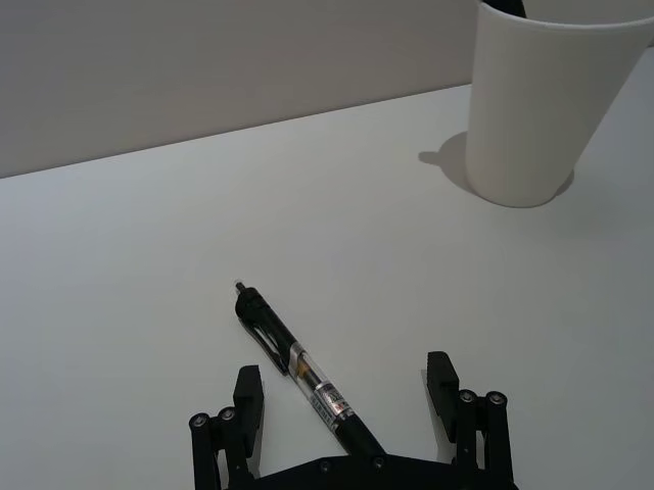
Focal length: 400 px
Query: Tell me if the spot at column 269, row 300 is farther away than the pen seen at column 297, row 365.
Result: yes
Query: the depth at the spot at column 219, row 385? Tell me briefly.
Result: 0.192 metres from the camera.
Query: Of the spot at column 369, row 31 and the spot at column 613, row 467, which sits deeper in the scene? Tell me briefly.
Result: That would be the spot at column 369, row 31.
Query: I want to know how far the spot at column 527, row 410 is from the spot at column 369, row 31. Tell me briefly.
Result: About 0.278 metres.
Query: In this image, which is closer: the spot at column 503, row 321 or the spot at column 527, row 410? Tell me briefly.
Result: The spot at column 527, row 410, I think.
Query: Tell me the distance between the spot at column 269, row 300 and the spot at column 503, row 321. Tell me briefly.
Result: My estimate is 0.126 metres.
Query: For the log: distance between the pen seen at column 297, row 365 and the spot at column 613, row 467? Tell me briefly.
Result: I'd say 0.137 metres.
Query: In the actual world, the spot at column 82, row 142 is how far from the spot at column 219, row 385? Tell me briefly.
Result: That's roughly 0.216 metres.
